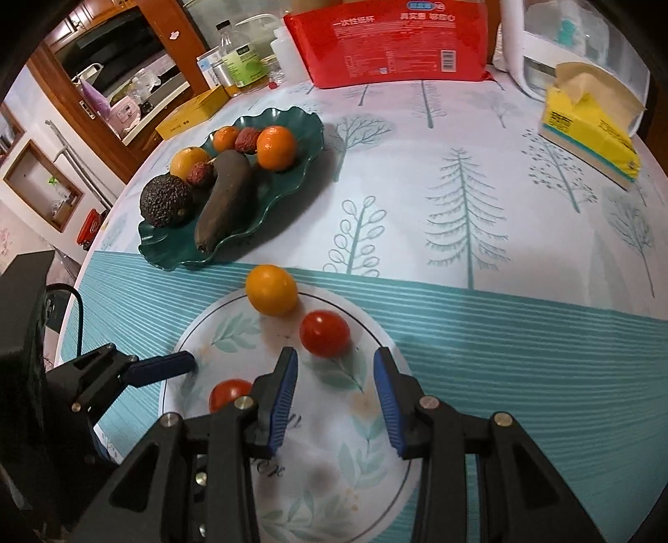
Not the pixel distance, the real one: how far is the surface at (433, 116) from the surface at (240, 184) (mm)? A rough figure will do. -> Around 219 mm, point to point.
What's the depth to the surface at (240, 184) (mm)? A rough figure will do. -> The camera is 189 mm from the surface at (240, 184).
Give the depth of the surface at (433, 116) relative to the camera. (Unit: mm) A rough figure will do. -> 223 mm or so.
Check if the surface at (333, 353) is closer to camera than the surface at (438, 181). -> Yes
